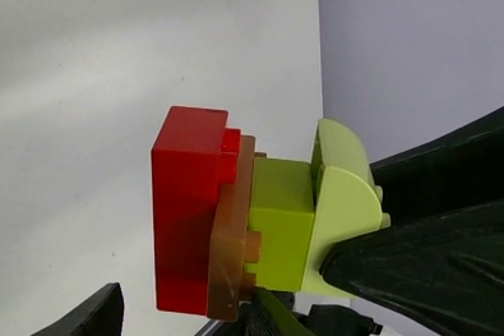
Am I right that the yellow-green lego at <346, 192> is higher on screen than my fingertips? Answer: Yes.
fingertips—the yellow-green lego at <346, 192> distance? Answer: 2.2 in in a straight line.
